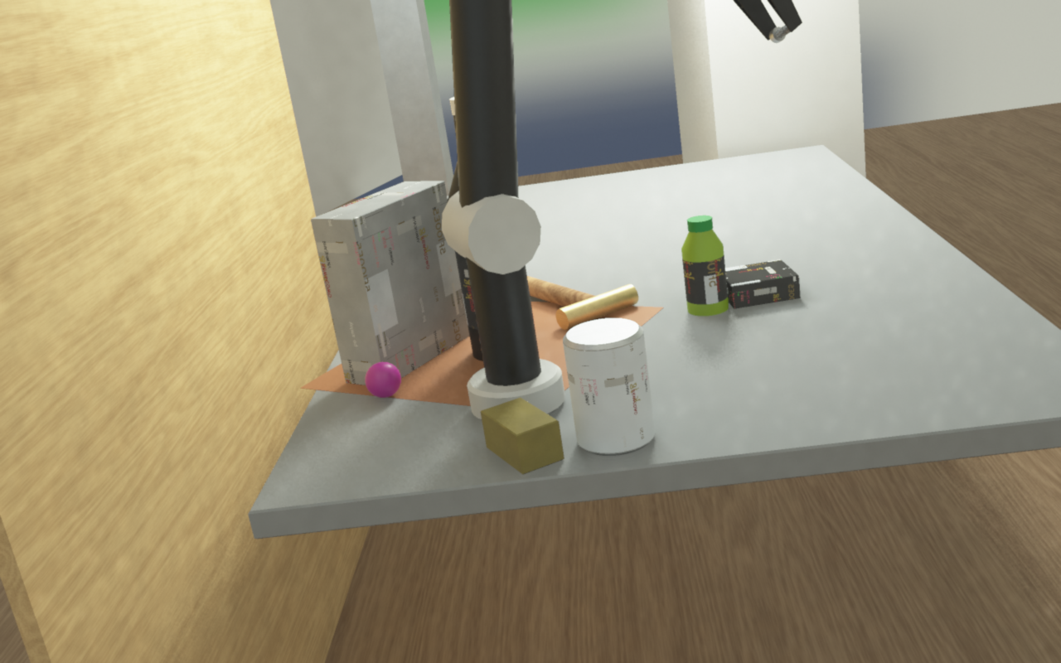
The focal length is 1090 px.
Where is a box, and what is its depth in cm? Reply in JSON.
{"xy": [761, 283], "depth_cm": 131.5}
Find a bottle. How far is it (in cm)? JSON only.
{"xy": [704, 268], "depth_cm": 129.4}
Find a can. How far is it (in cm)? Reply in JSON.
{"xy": [609, 386], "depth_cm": 97.0}
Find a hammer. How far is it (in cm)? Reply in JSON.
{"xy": [582, 302], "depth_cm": 134.7}
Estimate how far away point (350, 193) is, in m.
5.801
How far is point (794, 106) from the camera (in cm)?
216.1
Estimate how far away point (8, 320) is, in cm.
104.7
